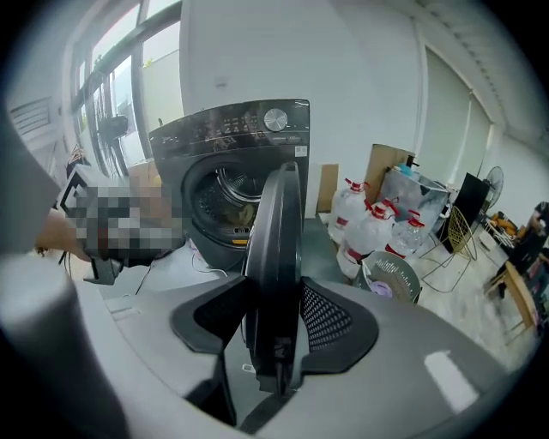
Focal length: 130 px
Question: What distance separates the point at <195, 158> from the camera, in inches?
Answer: 14.8 in.

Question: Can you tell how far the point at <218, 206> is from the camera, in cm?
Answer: 72.7 cm.

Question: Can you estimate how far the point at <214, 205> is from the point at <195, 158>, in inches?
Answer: 13.6 in.

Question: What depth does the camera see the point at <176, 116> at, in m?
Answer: 0.935 m.

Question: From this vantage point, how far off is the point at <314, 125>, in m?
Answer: 0.885 m.

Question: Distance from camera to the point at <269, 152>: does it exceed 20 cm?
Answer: Yes.

